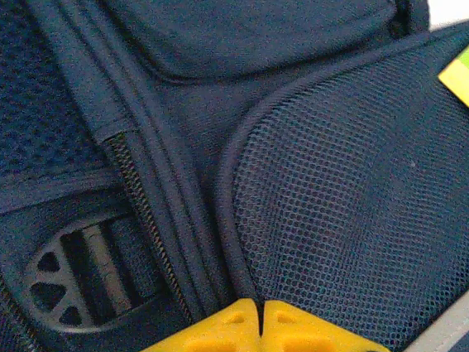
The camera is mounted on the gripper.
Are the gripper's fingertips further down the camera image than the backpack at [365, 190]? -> Yes.
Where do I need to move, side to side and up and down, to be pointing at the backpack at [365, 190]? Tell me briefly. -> Approximately 36 mm to the right and 23 mm up.
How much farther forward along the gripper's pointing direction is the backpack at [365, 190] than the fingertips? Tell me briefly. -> Around 37 mm to go.
